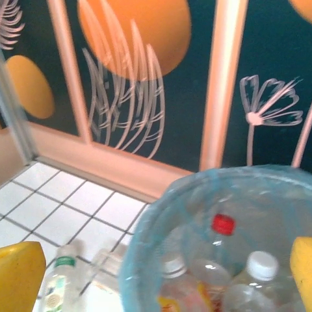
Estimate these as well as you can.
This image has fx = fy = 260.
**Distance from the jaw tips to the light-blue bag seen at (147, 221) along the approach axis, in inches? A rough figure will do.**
6 in

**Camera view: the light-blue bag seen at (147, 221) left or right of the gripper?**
left

